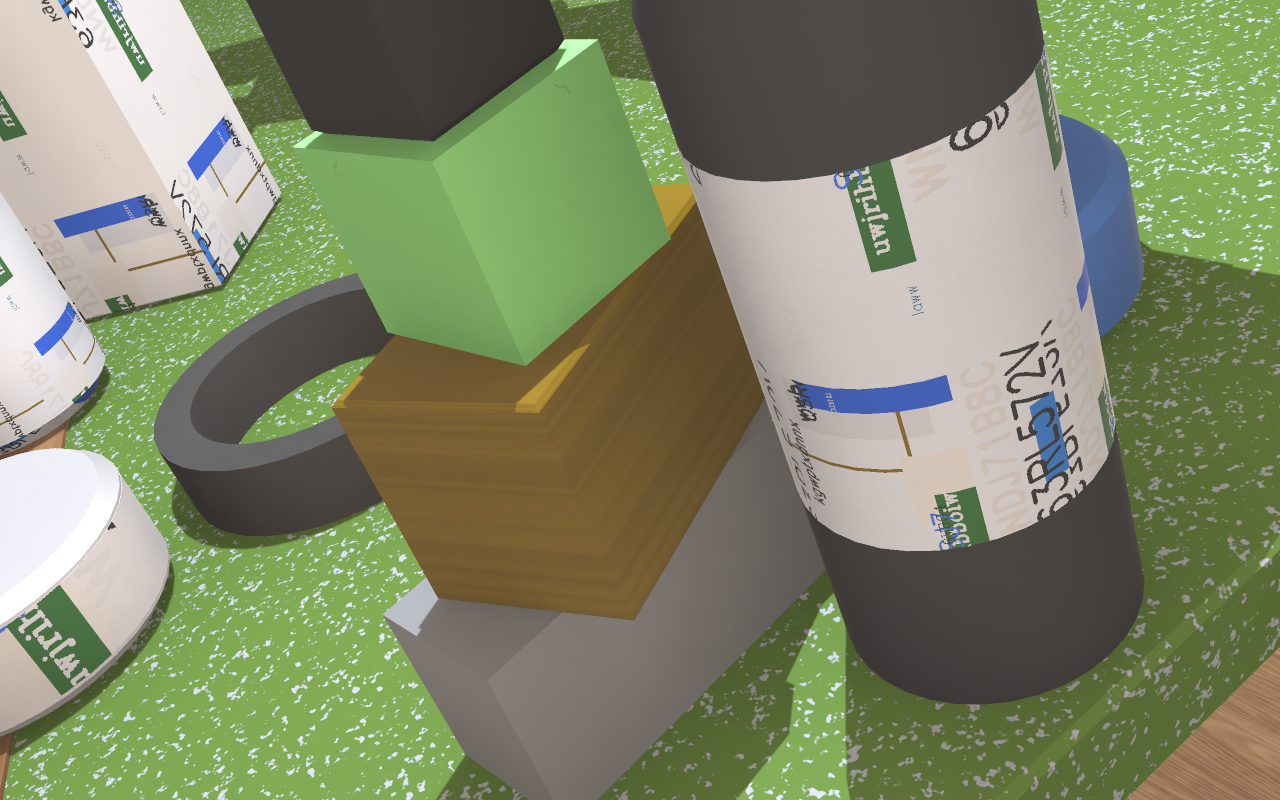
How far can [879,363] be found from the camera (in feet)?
0.745

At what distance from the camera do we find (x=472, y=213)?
0.744ft

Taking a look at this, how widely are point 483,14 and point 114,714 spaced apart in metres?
0.217

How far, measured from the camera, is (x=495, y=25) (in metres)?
0.229

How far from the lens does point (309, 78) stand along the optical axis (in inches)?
9.27

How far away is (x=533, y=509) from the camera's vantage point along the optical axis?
0.809ft

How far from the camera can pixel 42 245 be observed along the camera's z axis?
547 mm

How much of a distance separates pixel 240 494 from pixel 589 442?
181mm

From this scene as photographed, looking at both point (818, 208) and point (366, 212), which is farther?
point (366, 212)

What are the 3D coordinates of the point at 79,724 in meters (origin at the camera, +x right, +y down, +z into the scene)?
(-0.140, 0.081, 0.358)

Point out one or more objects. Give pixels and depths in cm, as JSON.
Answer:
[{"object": "cube", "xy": [497, 211], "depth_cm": 23.0}]

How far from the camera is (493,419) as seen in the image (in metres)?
0.236

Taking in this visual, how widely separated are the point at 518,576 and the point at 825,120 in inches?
4.11

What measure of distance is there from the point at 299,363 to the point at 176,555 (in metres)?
0.082

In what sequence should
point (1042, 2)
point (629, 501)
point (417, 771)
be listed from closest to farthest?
point (629, 501), point (417, 771), point (1042, 2)

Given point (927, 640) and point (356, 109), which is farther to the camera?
point (927, 640)

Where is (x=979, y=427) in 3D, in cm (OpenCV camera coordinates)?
(5.5, 0.4, 23.3)

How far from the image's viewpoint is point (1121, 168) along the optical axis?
13.54 inches
